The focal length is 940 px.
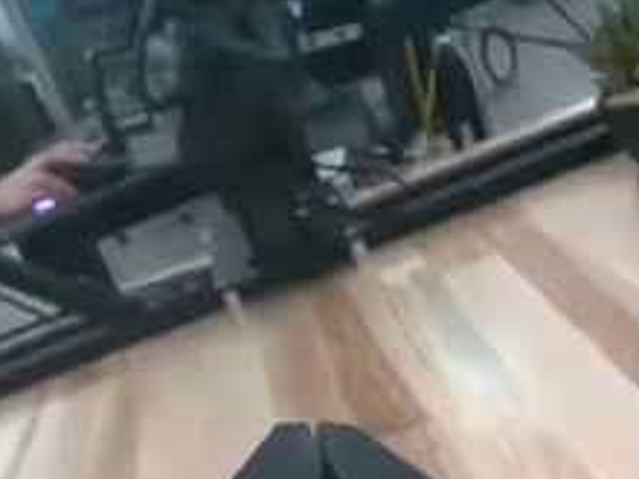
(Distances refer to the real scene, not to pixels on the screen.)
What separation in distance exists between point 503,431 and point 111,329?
0.41 metres

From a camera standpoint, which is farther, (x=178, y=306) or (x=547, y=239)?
(x=178, y=306)

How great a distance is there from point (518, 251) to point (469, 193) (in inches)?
4.97

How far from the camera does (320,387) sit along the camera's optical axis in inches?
22.23

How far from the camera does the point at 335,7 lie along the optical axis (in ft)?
2.09

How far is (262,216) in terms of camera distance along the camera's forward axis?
759mm

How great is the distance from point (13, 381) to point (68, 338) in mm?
59

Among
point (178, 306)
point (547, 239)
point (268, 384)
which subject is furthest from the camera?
point (178, 306)

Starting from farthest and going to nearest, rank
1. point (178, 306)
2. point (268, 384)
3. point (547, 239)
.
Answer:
point (178, 306) → point (547, 239) → point (268, 384)

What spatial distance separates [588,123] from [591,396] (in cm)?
40.0

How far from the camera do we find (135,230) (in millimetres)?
1082

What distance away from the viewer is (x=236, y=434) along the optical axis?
1.791ft

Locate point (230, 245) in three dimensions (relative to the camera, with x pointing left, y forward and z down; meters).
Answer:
(0.076, 0.782, 0.006)

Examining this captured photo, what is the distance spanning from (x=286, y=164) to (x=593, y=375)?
0.35m

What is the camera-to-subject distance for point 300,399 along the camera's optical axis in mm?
562

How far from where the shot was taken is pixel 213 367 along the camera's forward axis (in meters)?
0.65

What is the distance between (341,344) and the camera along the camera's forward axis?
613 millimetres

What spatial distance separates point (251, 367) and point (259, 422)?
0.08m

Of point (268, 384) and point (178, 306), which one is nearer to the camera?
point (268, 384)

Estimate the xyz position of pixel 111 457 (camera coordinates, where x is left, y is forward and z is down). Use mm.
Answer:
(132, 577, 138)

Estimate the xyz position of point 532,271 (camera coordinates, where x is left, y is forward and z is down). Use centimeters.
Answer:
(-13.3, 61.4, 2.1)

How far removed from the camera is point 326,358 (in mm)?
601
